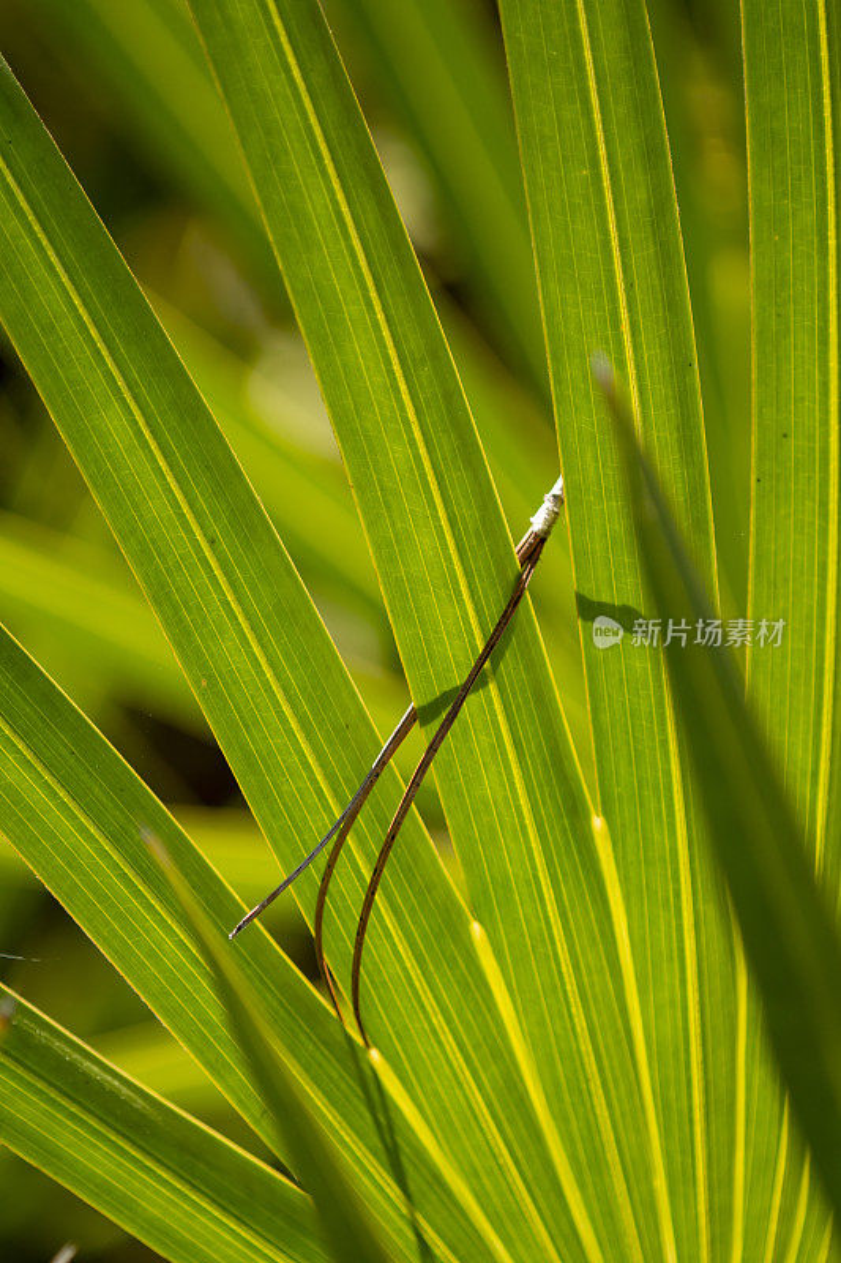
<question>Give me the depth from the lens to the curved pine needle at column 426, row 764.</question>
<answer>I'd estimate 10.3 inches.</answer>
